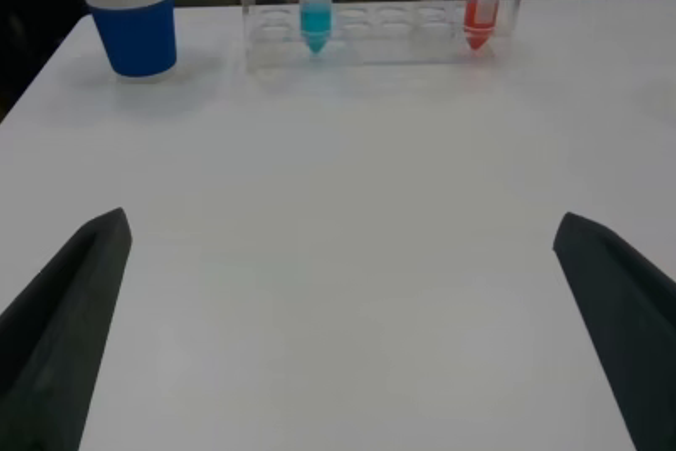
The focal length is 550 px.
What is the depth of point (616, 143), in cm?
39.9
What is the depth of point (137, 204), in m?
0.36
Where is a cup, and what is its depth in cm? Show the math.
Location: (125, 14)
Endpoints: (94, 18), (171, 13)
Size in the image = sqrt((171 - 94)**2 + (18 - 13)**2) = 77 px
Actual size ~ 6.3 cm
Depth = focal length * actual size / size in the image = 550 * 6.3 / 77 = 45.0 cm
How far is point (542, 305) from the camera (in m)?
0.29
